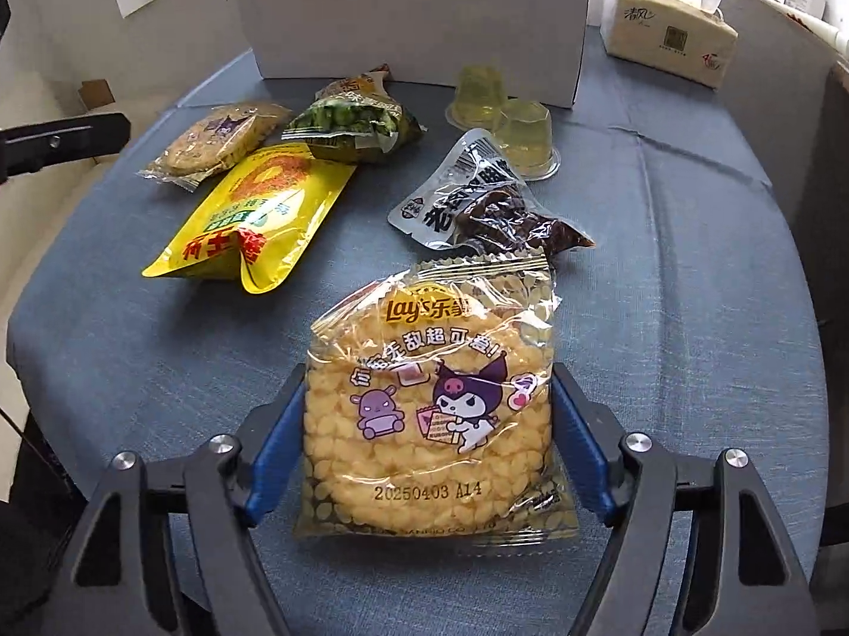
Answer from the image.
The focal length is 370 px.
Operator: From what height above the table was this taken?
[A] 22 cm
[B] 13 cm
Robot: [B] 13 cm
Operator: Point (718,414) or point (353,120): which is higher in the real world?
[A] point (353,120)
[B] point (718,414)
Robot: [A] point (353,120)
